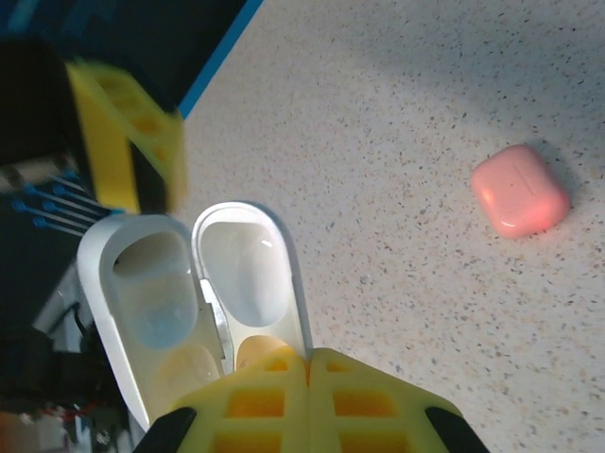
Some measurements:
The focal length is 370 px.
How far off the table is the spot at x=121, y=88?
About 0.221 meters
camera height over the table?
About 0.259 meters
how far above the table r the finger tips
About 0.181 meters
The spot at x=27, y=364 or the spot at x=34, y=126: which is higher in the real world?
The spot at x=34, y=126
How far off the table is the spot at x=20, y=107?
About 0.243 meters
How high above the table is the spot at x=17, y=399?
About 0.106 meters
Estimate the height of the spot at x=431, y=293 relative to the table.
About 0.000 meters
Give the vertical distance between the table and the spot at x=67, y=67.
About 0.238 meters
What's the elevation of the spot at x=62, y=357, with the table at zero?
About 0.071 meters
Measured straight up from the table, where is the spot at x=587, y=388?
About 0.000 meters
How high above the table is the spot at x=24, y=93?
About 0.244 meters
